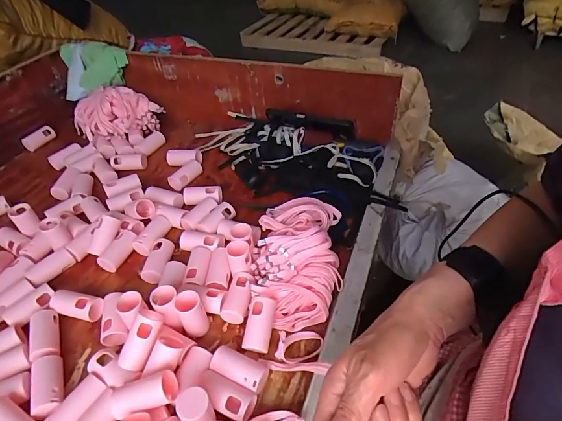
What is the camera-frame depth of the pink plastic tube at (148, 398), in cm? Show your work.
Edges: (110, 405), (177, 382)
Physical size across the view: about 7.2 cm
Size in the image = sqrt((177 - 110)^2 + (405 - 382)^2) = 71 px
Focal length: about 370 px
Depth = focal length * physical size / size in the image = 370 * 7.2 / 71 = 37.5 cm
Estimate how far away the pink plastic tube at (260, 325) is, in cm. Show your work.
Edges: (265, 297), (254, 352)
Physical size across the view: about 6.7 cm
Size in the image = sqrt((265 - 254)^2 + (352 - 297)^2) = 56 px
Depth = focal length * physical size / size in the image = 370 * 6.7 / 56 = 44.3 cm
